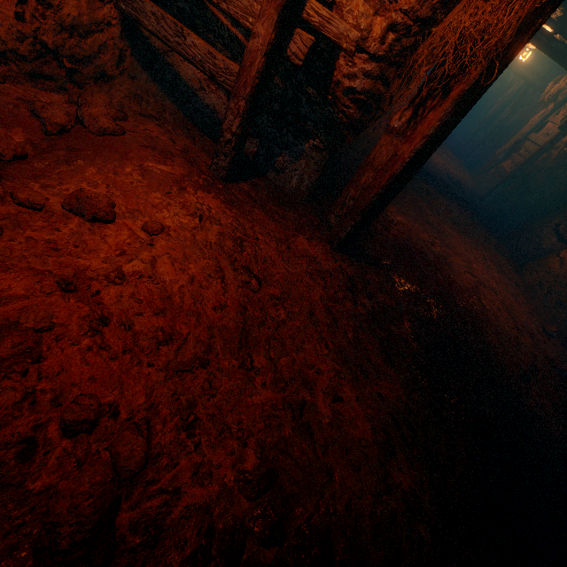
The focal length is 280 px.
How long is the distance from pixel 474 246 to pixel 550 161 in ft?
19.9

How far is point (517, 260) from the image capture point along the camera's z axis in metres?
7.37

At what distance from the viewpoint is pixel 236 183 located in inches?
136

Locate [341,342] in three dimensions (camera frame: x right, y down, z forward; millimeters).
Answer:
(528, 536, 2578)

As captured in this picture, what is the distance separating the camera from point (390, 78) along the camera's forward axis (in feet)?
9.66

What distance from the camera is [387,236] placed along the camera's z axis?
4.34 m

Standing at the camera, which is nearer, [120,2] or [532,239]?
[120,2]

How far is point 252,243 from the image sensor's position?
9.34ft

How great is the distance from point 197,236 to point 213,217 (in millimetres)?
328

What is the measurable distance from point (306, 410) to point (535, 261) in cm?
713

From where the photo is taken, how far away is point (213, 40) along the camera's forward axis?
3.23 meters

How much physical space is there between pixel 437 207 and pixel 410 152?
5.48 m

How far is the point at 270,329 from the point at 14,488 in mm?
1654

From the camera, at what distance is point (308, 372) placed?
2287 mm

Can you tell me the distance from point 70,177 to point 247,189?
1.82m

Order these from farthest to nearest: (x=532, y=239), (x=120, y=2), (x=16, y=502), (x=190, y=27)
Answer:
(x=532, y=239)
(x=190, y=27)
(x=120, y=2)
(x=16, y=502)

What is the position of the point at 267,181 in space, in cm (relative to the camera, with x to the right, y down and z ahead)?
(-22, -142, 395)

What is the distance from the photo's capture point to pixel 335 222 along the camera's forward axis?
3324 mm

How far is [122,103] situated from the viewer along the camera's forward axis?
11.0ft

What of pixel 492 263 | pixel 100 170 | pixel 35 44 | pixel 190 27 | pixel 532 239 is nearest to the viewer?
pixel 100 170

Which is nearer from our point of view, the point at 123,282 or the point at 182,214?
the point at 123,282

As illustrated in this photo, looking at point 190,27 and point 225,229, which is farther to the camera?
point 190,27

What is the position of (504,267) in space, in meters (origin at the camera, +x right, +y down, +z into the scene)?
(4.94, -0.35, 6.34)
